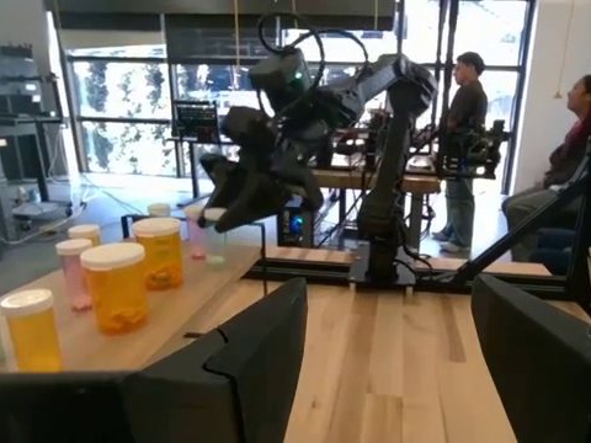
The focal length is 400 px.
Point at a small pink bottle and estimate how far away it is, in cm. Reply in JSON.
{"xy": [70, 247], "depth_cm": 34.9}
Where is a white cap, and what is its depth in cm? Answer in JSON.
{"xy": [106, 257], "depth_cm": 31.5}
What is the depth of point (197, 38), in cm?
413.7
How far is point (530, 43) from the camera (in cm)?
429.2
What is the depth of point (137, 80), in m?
4.198
